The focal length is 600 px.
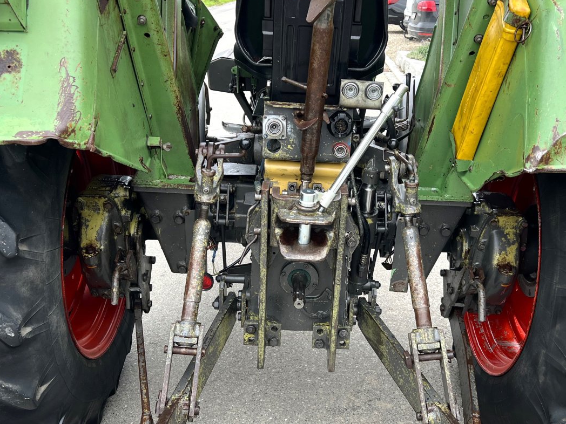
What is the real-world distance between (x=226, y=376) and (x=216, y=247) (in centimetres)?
68

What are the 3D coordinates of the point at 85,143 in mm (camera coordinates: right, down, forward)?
(-518, -178, 1588)

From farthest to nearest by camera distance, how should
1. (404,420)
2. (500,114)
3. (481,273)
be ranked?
(404,420) → (481,273) → (500,114)

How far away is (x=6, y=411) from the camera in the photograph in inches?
77.1

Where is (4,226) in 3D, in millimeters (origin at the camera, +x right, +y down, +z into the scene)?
(-798, 42, 1740)

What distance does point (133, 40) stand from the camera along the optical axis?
2.00 meters

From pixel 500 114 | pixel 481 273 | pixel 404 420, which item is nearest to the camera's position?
pixel 500 114

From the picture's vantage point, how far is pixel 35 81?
158cm

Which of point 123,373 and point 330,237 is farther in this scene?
point 123,373

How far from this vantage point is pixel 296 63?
2.27 m

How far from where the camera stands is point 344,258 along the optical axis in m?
2.11

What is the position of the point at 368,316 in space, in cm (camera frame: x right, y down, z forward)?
(34, 42, 238)

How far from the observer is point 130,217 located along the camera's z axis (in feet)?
7.80

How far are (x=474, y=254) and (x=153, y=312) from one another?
2057 millimetres

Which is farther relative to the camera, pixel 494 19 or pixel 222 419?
pixel 222 419

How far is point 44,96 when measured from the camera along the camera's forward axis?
61.9 inches

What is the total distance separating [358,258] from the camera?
2.59m

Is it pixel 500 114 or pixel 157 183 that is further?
pixel 157 183

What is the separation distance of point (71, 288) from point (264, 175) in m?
1.01

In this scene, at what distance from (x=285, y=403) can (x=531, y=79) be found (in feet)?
6.05

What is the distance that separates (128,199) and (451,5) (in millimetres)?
1519

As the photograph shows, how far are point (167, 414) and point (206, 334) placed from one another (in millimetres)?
464

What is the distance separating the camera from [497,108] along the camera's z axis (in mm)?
1874
